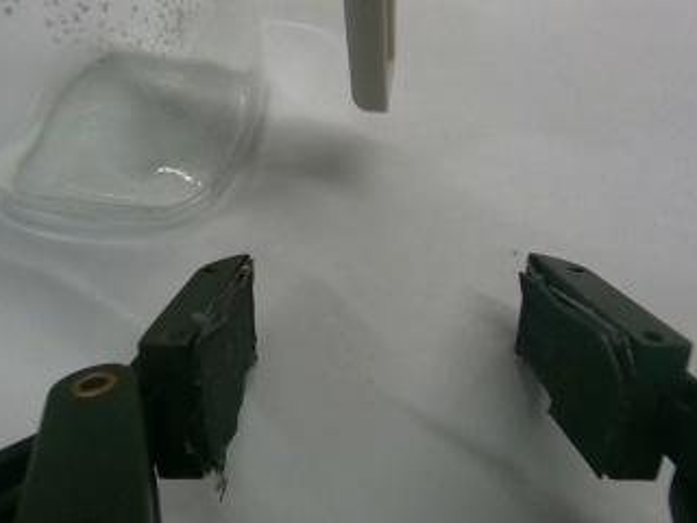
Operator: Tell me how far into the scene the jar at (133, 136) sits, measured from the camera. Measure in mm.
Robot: About 143 mm from the camera.
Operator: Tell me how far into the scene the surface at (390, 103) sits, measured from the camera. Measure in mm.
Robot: About 148 mm from the camera.
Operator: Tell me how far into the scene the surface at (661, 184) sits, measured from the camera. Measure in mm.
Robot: About 130 mm from the camera.
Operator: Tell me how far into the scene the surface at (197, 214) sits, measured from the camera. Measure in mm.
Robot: About 128 mm from the camera.
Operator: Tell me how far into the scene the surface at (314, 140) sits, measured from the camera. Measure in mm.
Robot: About 141 mm from the camera.
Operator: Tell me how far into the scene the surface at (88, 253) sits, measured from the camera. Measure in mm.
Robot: About 122 mm from the camera.
